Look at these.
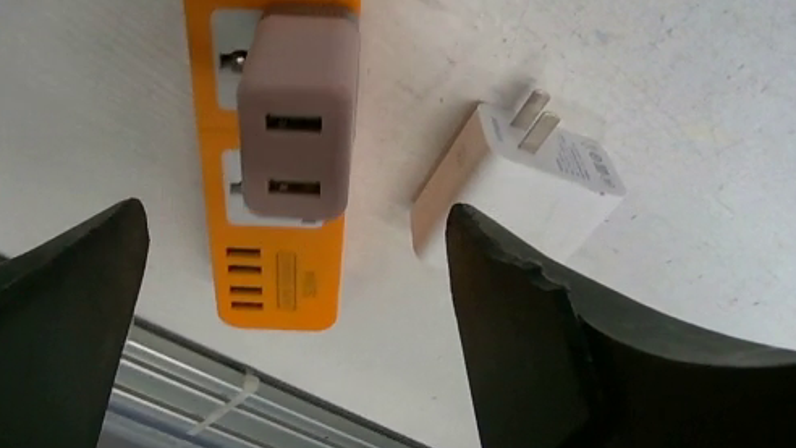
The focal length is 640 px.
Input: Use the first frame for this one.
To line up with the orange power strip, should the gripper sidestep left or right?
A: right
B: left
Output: B
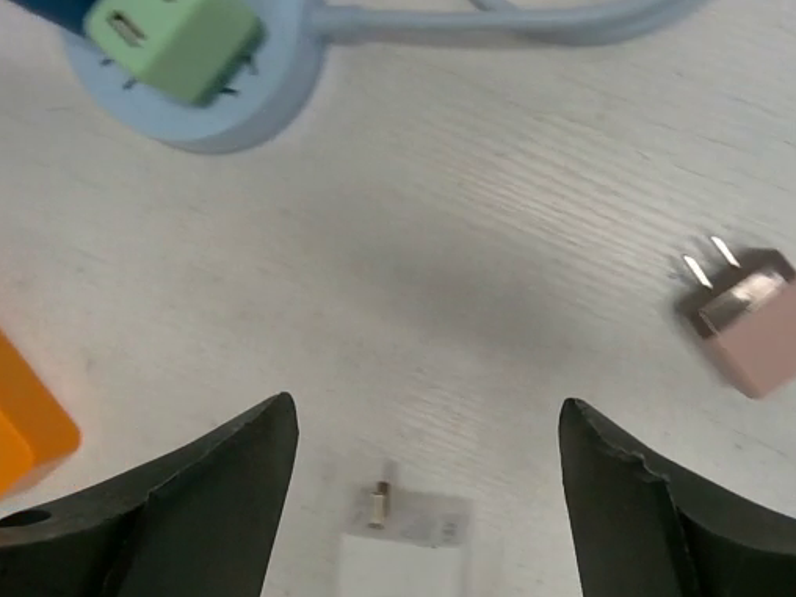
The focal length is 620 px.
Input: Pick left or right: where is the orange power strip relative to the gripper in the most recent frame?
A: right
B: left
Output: B
